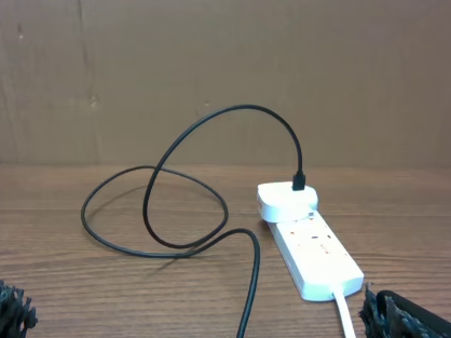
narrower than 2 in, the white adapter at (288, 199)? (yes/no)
No.
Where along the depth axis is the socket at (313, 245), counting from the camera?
About 14.9 in.
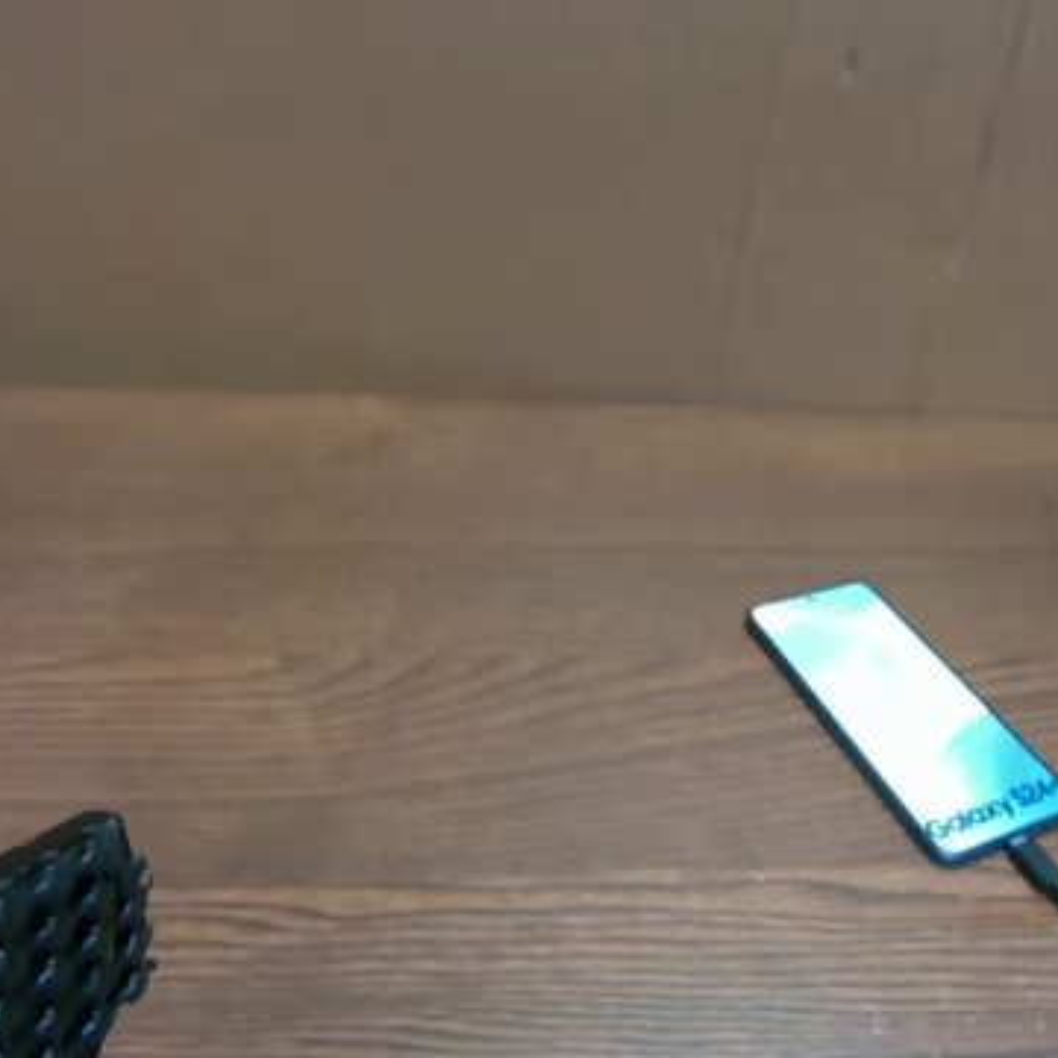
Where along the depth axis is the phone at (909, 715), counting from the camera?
About 16.9 in.
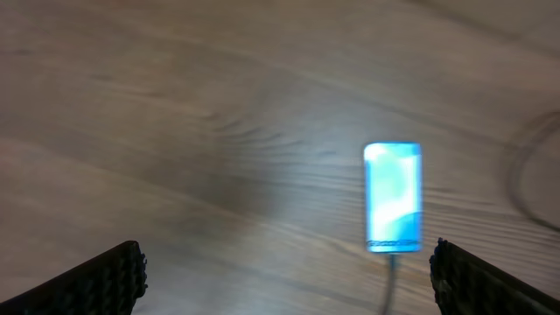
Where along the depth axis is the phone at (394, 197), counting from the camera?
About 16.0 in.
